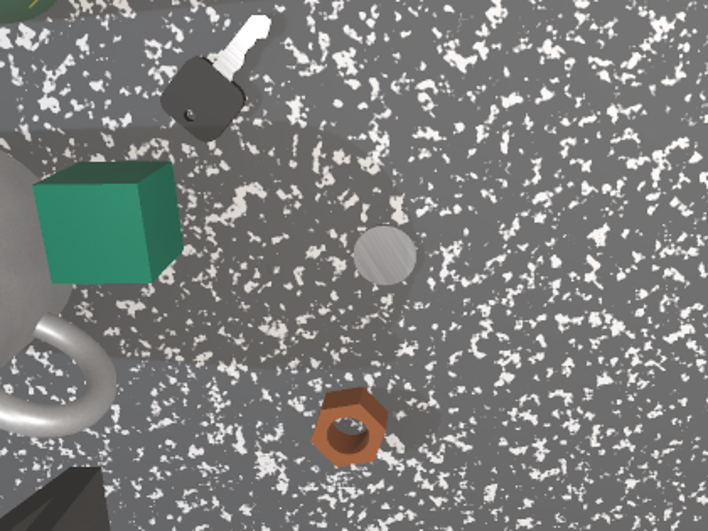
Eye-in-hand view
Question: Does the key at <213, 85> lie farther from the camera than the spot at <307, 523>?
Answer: no

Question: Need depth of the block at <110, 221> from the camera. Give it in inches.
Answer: ~9.8in

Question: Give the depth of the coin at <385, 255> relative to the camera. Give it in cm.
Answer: ~27.7cm

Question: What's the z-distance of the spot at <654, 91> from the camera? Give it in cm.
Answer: ~24.9cm

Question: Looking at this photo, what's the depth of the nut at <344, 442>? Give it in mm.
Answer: ~301mm

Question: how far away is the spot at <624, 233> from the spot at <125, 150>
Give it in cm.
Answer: ~17.9cm

